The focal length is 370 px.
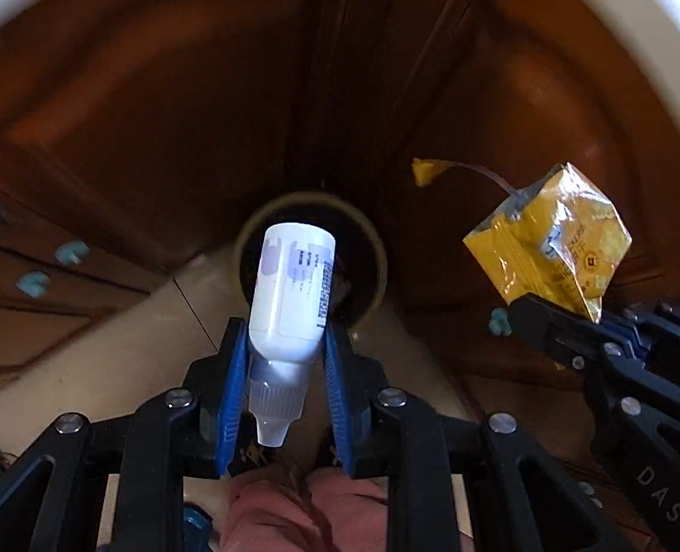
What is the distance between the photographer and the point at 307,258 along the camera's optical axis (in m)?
0.12

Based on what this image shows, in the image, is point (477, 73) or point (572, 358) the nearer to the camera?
point (572, 358)

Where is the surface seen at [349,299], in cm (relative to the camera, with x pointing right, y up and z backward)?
(1.9, -4.6, -74.6)

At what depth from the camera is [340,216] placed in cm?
61.5

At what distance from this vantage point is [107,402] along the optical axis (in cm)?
72.0

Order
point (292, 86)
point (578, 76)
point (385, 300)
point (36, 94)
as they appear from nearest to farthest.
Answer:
point (36, 94) → point (578, 76) → point (292, 86) → point (385, 300)

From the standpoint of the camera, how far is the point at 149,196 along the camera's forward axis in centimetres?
36.0

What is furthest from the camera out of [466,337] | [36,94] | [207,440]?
[466,337]

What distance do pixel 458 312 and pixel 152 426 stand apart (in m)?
0.57

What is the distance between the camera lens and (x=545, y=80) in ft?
0.67

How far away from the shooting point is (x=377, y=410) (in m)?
0.08

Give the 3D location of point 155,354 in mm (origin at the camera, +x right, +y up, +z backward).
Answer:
(-412, -190, -757)

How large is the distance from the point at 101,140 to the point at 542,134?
13.43 inches

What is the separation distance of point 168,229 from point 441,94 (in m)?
0.42

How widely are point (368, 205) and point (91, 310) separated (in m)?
0.57

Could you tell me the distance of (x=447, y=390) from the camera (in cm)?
84.3

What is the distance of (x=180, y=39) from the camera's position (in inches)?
7.24

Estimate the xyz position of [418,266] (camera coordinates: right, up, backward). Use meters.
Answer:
(0.132, 0.014, -0.613)

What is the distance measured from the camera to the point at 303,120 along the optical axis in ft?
1.41

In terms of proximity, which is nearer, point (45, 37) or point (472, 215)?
point (45, 37)

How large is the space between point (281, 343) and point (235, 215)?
0.58m

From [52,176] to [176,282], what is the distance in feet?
1.95

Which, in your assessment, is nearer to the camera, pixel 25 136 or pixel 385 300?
pixel 25 136
